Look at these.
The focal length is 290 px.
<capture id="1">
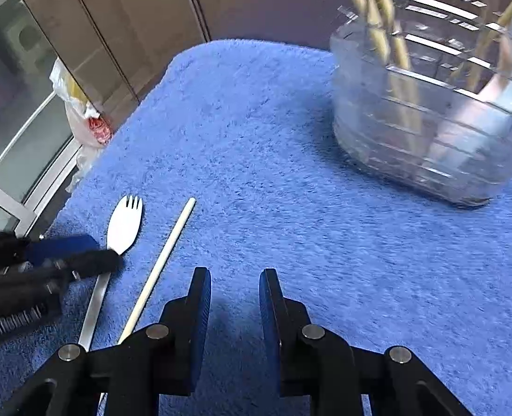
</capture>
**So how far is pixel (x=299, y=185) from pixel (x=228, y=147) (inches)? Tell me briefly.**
Best guess: 2.6 inches.

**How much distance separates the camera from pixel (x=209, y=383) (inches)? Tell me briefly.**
Estimated at 5.8 inches.

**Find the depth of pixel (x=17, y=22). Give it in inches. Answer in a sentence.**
I'd say 21.6 inches.

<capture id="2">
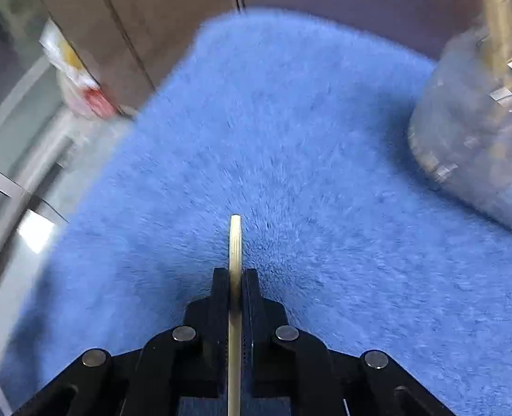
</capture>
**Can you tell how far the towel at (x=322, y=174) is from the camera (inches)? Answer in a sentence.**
The depth is 6.8 inches.

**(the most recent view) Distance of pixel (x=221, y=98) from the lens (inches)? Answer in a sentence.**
That's 7.9 inches.

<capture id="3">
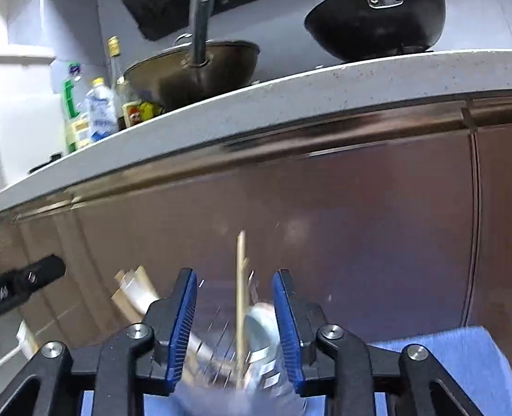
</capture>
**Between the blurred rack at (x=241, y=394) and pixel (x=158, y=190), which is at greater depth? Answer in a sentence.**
Pixel (x=158, y=190) is more distant.

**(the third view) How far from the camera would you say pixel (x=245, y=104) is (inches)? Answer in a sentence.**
The camera is 11.0 inches from pixel (x=245, y=104).

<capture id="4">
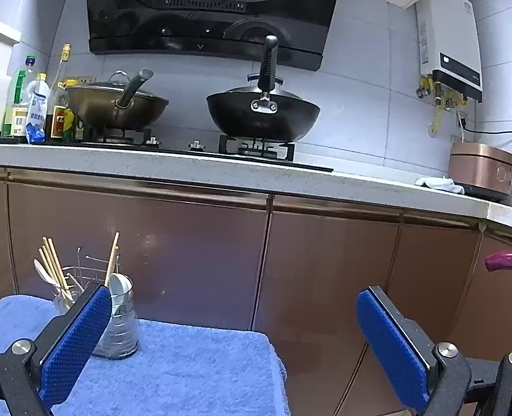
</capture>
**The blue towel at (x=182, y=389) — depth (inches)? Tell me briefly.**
Around 14.5 inches.

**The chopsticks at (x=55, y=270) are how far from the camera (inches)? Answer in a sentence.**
The chopsticks at (x=55, y=270) sit about 15.1 inches away.

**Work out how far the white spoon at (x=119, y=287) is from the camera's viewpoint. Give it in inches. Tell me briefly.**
About 15.4 inches from the camera.

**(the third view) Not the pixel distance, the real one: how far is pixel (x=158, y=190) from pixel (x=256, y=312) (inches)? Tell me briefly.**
Roughly 7.9 inches in a straight line.

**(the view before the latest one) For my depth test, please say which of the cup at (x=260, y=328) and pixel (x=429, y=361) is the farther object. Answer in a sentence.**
I think the cup at (x=260, y=328).

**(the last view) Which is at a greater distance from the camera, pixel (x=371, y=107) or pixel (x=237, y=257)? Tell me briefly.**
Pixel (x=371, y=107), by depth.

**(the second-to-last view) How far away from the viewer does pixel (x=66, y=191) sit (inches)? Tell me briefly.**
Roughly 15.7 inches from the viewpoint.

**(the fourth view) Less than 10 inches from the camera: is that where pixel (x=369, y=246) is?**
no

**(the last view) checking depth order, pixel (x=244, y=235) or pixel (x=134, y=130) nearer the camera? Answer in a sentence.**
It's pixel (x=244, y=235).

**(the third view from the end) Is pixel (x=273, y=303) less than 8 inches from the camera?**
yes

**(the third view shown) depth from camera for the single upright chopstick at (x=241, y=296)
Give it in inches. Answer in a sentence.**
The single upright chopstick at (x=241, y=296) sits about 10.1 inches away.

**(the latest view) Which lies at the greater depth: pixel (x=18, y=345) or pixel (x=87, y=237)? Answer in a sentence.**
Pixel (x=87, y=237), it's more distant.

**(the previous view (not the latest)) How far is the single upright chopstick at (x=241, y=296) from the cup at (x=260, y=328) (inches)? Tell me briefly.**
Around 1.7 inches.

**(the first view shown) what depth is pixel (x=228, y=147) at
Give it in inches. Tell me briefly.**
8.9 inches from the camera.

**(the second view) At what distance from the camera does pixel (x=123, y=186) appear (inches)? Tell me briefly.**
Depth: 7.2 inches.

